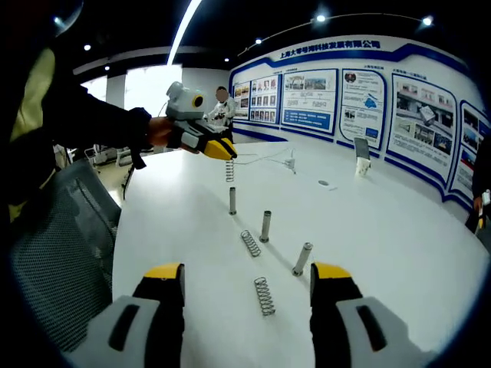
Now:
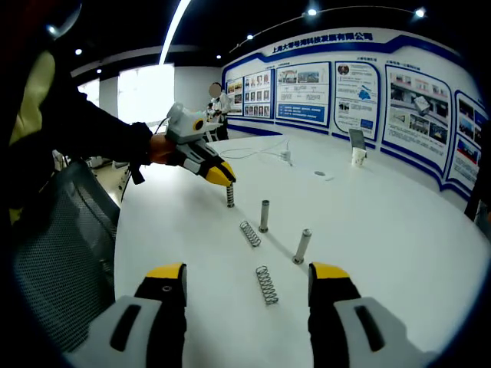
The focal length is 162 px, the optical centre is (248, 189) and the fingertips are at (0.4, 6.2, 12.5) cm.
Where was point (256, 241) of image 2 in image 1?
[256, 251]
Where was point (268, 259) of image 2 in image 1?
[267, 270]
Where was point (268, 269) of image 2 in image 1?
[266, 280]
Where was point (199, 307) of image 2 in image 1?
[196, 312]
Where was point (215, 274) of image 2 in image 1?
[214, 281]
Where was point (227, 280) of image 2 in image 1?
[225, 288]
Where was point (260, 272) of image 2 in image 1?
[259, 283]
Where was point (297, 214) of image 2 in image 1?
[298, 225]
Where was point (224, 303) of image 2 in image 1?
[221, 311]
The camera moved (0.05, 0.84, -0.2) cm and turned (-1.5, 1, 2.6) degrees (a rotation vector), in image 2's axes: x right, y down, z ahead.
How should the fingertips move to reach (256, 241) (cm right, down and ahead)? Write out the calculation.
In image 1: (256, 251)
Lens distortion: small
Corrected for the turn = (256, 251) rotated by (1.5, -1, -2.6) degrees = (256, 246)
Disparity in y = 246 - 241 = 5 px, too small to triangulate
Depth ~ 24.1 cm
Right of the camera ~ 1.2 cm
Down from the camera ~ 8.0 cm
From the fingertips = (right, down, depth) - fingertips = (1.2, 8.0, 24.1) - (0.4, 6.2, 12.5) = (0.8, 1.8, 11.6) cm
Between the fingers? no
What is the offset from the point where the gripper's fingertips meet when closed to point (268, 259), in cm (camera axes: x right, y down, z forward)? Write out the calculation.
In image 1: (267, 270)
Lens distortion: small
Corrected for the turn = (267, 270) rotated by (1.5, -1, -2.6) degrees = (267, 264)
Disparity in y = 264 - 259 = 5 px, too small to triangulate
Depth ~ 21.5 cm
Right of the camera ~ 2.8 cm
Down from the camera ~ 10.0 cm
From the fingertips = (right, down, depth) - fingertips = (2.8, 10.0, 21.5) - (0.4, 6.2, 12.5) = (2.4, 3.8, 9.0) cm
Between the fingers? no
